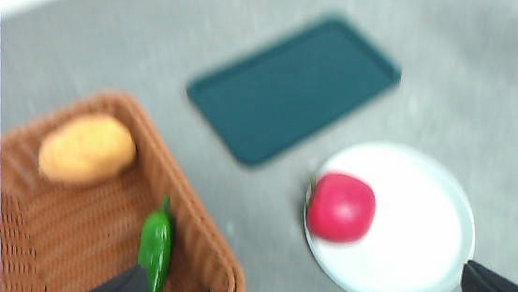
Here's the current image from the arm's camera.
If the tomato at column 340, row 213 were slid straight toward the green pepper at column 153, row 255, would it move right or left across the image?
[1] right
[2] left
[2] left
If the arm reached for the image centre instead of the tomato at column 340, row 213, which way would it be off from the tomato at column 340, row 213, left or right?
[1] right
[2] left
[2] left
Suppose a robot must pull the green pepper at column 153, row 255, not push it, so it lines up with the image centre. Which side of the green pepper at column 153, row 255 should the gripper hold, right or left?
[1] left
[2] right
[2] right
